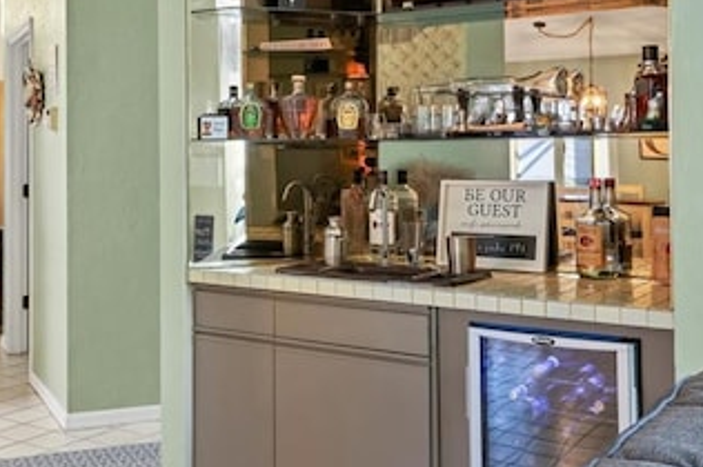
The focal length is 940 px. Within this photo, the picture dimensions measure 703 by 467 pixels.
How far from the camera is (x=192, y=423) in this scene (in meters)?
3.16

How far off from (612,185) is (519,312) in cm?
63

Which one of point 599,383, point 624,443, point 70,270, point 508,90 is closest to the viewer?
point 624,443

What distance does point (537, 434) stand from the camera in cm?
272

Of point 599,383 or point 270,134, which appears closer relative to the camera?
point 599,383

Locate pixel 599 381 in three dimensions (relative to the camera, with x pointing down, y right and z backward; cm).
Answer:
(38, 64, -260)

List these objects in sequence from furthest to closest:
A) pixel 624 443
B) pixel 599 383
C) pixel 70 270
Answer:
pixel 70 270 → pixel 599 383 → pixel 624 443

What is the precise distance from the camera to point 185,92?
3.08 meters

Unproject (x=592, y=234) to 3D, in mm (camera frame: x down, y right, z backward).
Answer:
(-2, 724, -2978)

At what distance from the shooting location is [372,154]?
340 cm

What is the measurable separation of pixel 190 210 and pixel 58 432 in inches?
70.1

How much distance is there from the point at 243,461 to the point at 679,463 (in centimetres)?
211

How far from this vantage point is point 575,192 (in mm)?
3094

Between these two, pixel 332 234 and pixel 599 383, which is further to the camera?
pixel 332 234

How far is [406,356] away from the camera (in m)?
2.78

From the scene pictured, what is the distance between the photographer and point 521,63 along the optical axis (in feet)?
10.4

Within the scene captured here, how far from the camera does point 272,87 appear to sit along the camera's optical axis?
3378 millimetres

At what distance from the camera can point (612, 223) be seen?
298cm

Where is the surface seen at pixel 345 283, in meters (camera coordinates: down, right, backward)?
(0.15, -0.02, -2.86)

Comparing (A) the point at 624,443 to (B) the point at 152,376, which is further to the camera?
(B) the point at 152,376

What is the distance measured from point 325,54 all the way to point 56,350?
84.7 inches

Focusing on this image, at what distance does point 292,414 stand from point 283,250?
70cm

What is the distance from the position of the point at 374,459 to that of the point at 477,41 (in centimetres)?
143
